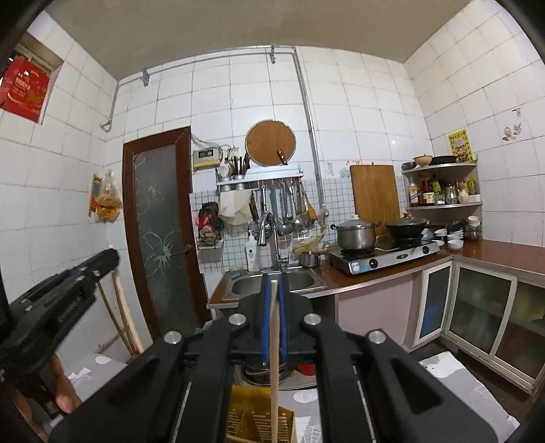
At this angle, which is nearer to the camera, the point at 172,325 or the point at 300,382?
the point at 300,382

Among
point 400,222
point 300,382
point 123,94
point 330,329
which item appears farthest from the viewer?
point 123,94

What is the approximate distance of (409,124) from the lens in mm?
1560

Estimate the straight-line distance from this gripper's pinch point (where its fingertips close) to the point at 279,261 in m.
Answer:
1.307

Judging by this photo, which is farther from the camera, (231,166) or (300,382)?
(231,166)

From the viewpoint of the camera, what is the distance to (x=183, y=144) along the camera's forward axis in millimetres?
1421

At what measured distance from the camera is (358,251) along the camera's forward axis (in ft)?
3.851

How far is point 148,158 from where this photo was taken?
4.663 feet

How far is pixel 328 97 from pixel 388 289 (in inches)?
59.64

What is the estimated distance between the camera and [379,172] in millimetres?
1515

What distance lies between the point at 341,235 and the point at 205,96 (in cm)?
147.9

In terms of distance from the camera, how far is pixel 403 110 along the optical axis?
155.2 cm

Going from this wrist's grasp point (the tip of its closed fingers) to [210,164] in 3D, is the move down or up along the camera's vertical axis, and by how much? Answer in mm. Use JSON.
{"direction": "up", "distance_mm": 460}

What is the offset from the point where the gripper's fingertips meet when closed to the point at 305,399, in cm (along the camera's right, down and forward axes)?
(6.5, 32.7, 18.9)

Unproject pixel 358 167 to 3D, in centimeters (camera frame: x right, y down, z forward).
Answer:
(66.9, -43.9, 150.3)

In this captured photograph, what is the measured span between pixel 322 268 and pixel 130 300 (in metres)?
1.615

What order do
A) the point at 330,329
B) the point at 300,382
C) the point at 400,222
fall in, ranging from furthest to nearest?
the point at 400,222 > the point at 300,382 > the point at 330,329

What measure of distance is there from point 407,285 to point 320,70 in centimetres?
183.4

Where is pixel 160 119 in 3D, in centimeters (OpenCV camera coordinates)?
(-92.9, -86.4, 139.7)

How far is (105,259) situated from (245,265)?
4.500ft

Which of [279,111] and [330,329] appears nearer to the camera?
[330,329]

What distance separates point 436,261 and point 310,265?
84.4 centimetres

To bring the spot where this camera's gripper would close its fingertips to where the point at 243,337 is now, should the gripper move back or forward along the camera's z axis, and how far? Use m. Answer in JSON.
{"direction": "back", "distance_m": 0.061}

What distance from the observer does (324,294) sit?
92.9 centimetres

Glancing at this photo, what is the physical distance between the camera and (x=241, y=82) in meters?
1.434

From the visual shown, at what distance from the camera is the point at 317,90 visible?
1.482 meters

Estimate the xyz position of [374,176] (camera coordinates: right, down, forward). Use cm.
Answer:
(81.3, -37.6, 151.1)
